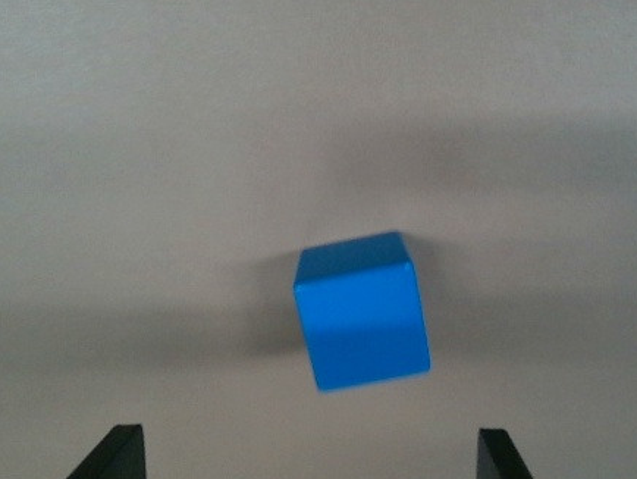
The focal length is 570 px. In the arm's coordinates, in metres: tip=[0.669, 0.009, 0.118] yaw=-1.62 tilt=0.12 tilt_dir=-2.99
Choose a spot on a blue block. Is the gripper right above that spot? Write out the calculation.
Blue block: pixel (355, 288)
Where the gripper would land: (322, 342)
Gap right in the image ≈ 0.014 m
Gap up in the image ≈ 0.023 m
Image right, in the arm's axes = (cos(yaw), sin(yaw)) = (cos(-1.62), sin(-1.62)) = (-0.049, -0.999)
Image up, in the arm's axes = (-sin(yaw), cos(yaw)) = (0.999, -0.049)
Move = gap right · image right + gap up · image up = 0.014 · (-0.049, -0.999) + 0.023 · (0.999, -0.049) = (0.022, -0.015) m
Target = tip + move = (0.669, 0.009) + (0.022, -0.015) = (0.691, -0.006) m
Distance to move = √(0.022² + (-0.015)²) = 0.027 m
Lined up (within 0.02 m)? 0.027 ≥ 0.02, so no
